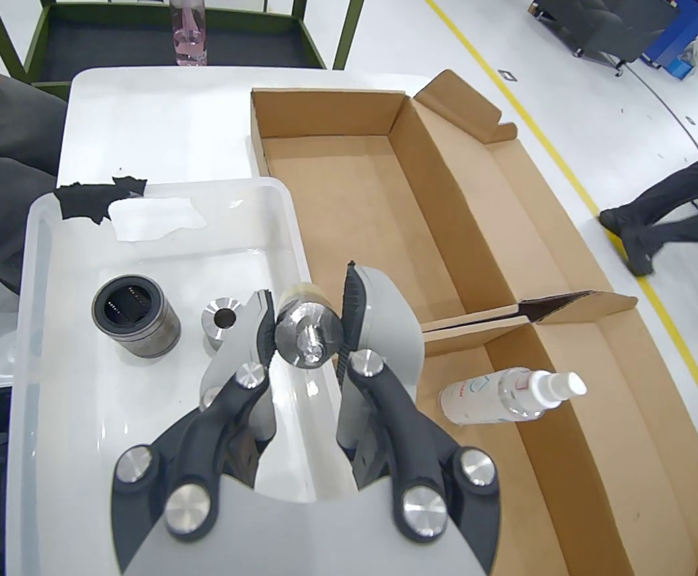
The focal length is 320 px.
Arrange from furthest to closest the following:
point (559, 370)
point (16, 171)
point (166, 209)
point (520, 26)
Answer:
point (520, 26)
point (16, 171)
point (559, 370)
point (166, 209)

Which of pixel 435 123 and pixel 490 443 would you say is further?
pixel 435 123

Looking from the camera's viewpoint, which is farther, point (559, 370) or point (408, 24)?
point (408, 24)

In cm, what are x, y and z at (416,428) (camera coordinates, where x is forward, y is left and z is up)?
(7.4, -1.5, -3.3)

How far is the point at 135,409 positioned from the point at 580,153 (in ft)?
8.07

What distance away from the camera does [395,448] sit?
0.230ft

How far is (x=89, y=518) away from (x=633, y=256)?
2104 millimetres

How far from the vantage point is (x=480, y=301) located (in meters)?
0.36

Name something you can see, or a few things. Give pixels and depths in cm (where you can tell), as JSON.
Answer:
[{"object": "stubby steel cylinder", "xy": [304, 344], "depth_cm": 11.1}, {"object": "dark-rimmed bearing", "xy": [137, 315]}, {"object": "small bored bush", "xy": [227, 321]}, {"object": "spray bottle", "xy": [510, 395], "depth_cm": 24.1}]

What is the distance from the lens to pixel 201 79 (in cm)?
44.2

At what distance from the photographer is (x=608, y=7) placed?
7.784 ft

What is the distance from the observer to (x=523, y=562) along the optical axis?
0.922 ft

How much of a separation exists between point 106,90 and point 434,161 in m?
0.45

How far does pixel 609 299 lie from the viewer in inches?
14.27

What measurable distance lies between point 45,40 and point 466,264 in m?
1.03

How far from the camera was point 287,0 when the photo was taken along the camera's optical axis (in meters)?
1.86

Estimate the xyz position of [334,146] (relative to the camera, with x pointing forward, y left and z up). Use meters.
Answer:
(0.445, 0.023, 0.200)

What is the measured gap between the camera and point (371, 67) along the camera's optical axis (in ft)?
5.54
